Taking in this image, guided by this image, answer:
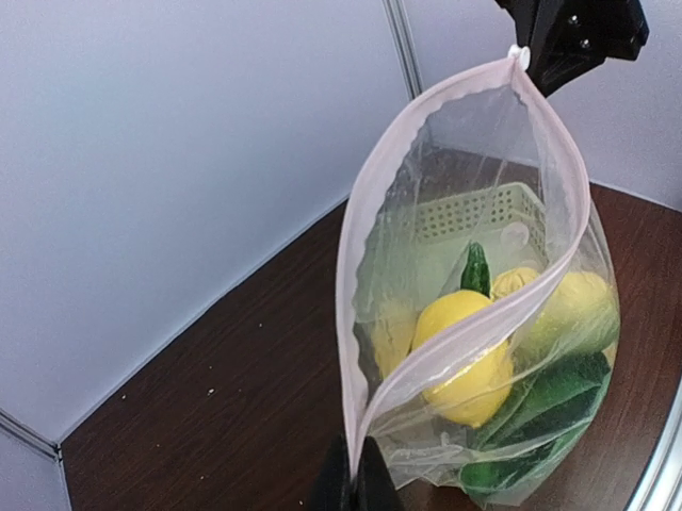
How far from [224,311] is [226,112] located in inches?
14.40

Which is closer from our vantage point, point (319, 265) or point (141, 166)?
point (141, 166)

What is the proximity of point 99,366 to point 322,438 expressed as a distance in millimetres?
475

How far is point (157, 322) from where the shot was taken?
2.029 feet

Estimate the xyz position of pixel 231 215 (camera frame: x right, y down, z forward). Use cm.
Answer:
(-22.7, -9.8, 65.9)

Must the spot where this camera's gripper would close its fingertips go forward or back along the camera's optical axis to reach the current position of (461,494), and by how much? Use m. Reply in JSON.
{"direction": "forward", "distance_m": 0.215}

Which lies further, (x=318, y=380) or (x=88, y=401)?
(x=88, y=401)

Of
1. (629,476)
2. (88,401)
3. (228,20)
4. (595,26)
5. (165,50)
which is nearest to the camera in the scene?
(595,26)

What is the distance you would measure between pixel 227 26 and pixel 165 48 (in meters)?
0.120

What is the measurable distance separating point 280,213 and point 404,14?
0.562m

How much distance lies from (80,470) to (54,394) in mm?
159

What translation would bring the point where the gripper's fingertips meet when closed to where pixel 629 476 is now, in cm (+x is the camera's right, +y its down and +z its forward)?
(28.8, 16.5, 15.6)

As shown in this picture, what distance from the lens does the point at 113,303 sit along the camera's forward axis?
1.806 feet

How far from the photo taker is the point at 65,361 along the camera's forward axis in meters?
0.508

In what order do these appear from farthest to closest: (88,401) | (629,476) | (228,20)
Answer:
1. (88,401)
2. (228,20)
3. (629,476)

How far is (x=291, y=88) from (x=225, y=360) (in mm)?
519

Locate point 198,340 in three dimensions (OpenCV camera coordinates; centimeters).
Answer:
(-27.3, 13.3, 60.1)

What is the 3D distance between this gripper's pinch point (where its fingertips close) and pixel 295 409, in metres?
0.385

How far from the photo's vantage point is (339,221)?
28.80 inches

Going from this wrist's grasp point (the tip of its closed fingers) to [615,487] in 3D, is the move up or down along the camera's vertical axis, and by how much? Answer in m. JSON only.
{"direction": "down", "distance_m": 0.172}

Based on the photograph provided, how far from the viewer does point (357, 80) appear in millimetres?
733

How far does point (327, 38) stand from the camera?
64.9 centimetres

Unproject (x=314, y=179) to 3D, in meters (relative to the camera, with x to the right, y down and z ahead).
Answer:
(-0.076, -0.188, 0.755)

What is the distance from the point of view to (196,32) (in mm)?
487

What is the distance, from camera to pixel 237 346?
0.560m

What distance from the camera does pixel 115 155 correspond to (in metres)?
0.480

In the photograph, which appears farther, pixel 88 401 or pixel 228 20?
pixel 88 401
